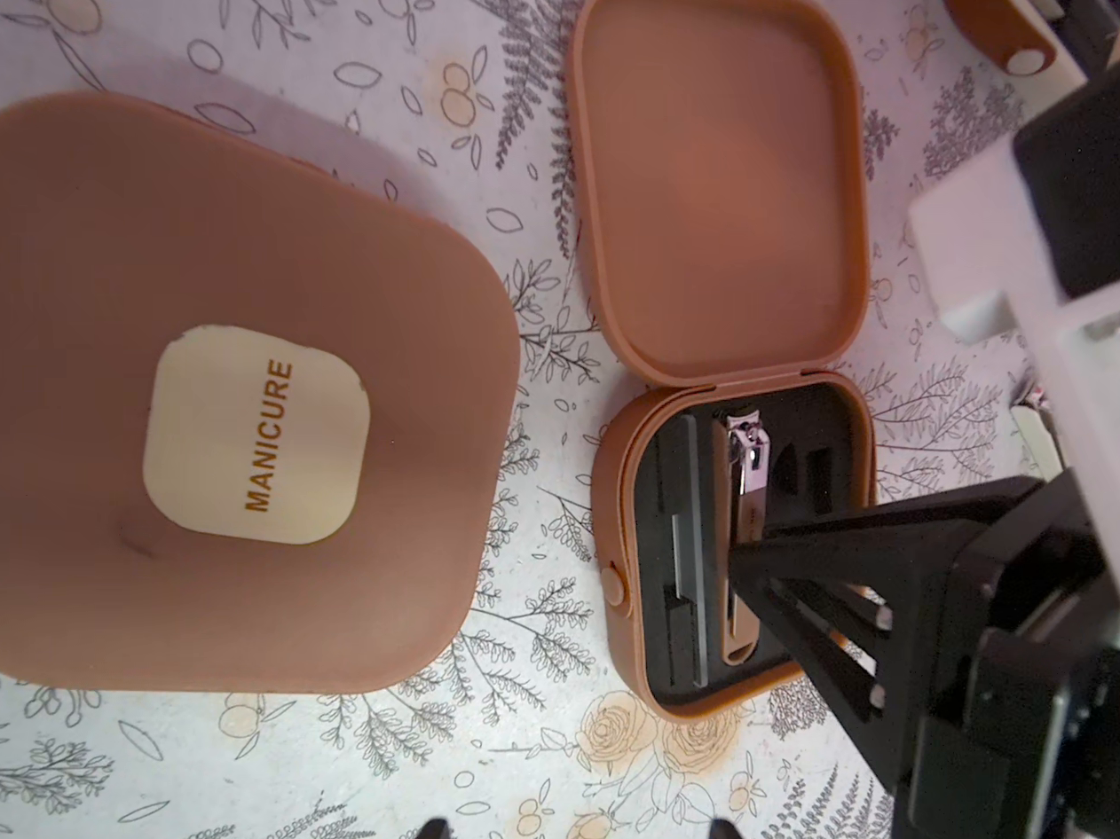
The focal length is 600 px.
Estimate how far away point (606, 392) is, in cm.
18.5
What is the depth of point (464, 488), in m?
0.143
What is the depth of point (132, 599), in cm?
11.8
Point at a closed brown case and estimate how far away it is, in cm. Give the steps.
Position in the image: (195, 393)
Opposite edges: (169, 689), (243, 141)
Span in the image = √((243 − 169)² + (689 − 141)²) = 553 px
Actual span ≈ 10.3 cm
Depth = focal length × actual span ÷ span in the image = 600 × 10.3 ÷ 553 = 11.2 cm
